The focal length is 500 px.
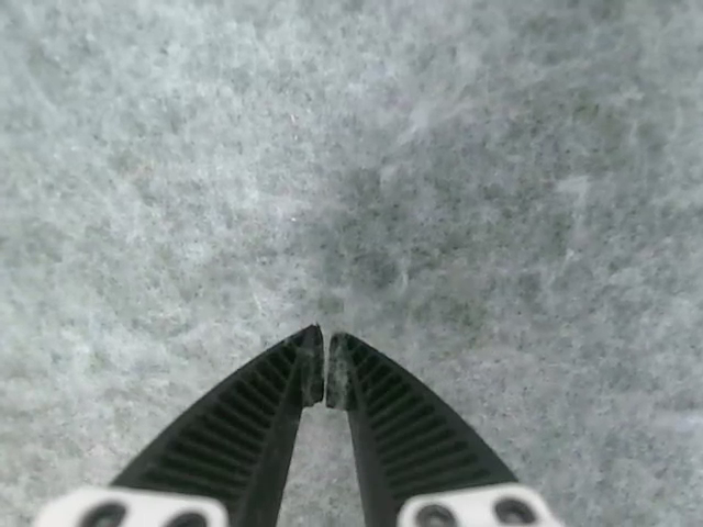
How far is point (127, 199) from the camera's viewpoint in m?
0.124

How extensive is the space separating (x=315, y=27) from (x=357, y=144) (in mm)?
27

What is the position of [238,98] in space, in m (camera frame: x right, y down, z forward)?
(-0.025, -0.037, 0.117)

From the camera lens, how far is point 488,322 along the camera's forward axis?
0.416ft

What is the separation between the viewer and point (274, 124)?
119mm

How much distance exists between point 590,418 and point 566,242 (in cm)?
4.9

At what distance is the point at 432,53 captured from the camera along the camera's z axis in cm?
11.3

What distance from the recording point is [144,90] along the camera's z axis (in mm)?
118

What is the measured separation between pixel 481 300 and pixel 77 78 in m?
0.111

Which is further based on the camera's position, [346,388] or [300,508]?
[300,508]

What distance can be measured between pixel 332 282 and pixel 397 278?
0.054ft

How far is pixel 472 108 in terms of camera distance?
0.115 metres

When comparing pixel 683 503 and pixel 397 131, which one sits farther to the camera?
pixel 683 503

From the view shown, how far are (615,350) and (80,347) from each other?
0.139 m

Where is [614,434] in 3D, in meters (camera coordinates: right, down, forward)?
(0.072, 0.047, 0.133)

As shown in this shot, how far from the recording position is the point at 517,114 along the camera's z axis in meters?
0.115

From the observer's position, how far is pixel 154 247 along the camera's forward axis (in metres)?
0.126

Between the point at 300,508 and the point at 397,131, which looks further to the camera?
the point at 300,508

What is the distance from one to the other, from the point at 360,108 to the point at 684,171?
0.077 metres

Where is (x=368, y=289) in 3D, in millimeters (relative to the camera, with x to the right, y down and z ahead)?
(6, 8, 126)

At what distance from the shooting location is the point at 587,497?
138 mm
